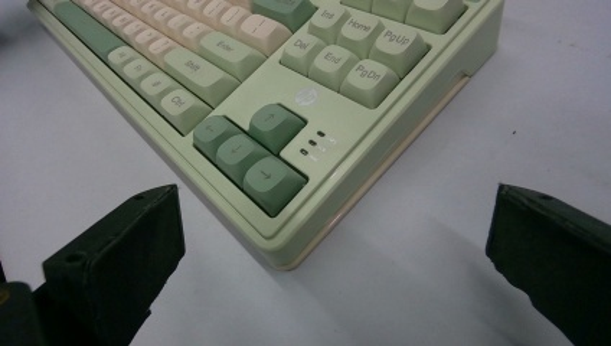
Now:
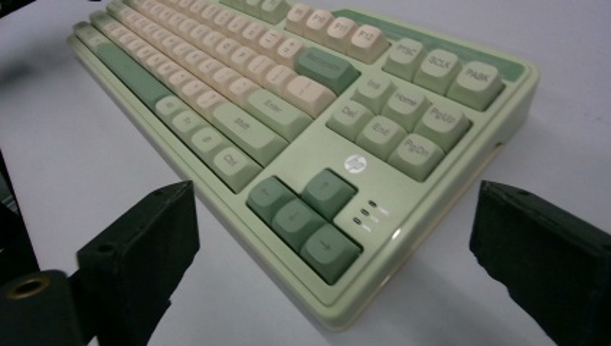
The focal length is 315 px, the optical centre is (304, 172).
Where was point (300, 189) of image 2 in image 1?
[247, 125]
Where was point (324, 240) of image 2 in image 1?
[265, 169]
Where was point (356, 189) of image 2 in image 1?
[305, 121]
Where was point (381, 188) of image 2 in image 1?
[330, 117]
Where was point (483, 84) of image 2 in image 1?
[441, 2]
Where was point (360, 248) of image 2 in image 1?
[306, 179]
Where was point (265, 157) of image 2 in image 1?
[216, 98]
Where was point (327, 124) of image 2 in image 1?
[281, 61]
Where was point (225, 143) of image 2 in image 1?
[174, 86]
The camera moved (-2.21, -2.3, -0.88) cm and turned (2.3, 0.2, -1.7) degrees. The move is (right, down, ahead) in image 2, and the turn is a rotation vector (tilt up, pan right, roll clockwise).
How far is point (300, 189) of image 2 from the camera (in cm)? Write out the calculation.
Match in image 1: (247, 125)
Lens distortion: small
Without the rotation = (247, 125) rotated by (-2.3, -0.2, 1.7) degrees = (247, 136)
Disparity in x = 247 − 300 = -53 px
Pixels from centre = 247 − 304 = -57 px
Depth = (focal length × move right − pixels from centre × move ahead) ÷ disparity = (315 × (-2.21) − (-57) × (-0.88)) ÷ (-53) = (-696.15 − 50.16) ÷ (-53) = -746.31 ÷ (-53) = 14.1 cm
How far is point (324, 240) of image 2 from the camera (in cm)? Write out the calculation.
Match in image 1: (265, 169)
Lens distortion: small
Without the rotation = (265, 169) rotated by (-2.3, -0.2, 1.7) degrees = (264, 180)
Disparity in x = 264 − 324 = -60 px
Pixels from centre = 264 − 304 = -40 px
Depth = (focal length × move right − pixels from centre × move ahead) ÷ disparity = (315 × (-2.21) − (-40) × (-0.88)) ÷ (-60) = (-696.15 − 35.2) ÷ (-60) = -731.35 ÷ (-60) = 12.2 cm
